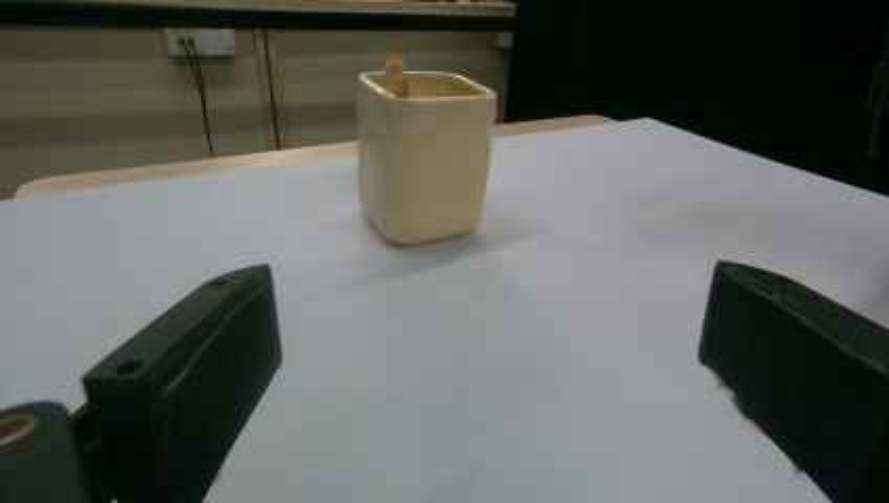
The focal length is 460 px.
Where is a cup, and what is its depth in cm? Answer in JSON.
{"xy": [424, 130], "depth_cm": 29.0}
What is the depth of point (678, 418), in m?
0.23
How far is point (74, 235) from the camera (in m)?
0.32
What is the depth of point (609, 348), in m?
0.27
